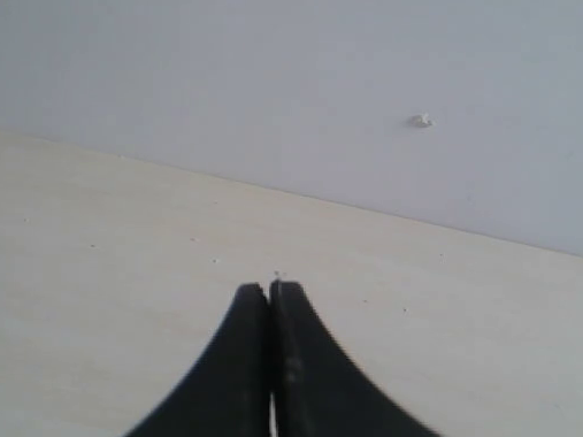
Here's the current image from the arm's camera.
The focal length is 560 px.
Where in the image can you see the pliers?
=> This photo doesn't show any pliers.
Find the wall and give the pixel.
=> (242,38)
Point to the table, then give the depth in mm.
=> (69,269), 468 mm
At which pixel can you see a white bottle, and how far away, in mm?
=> I can't answer that: there isn't a white bottle in the photo.
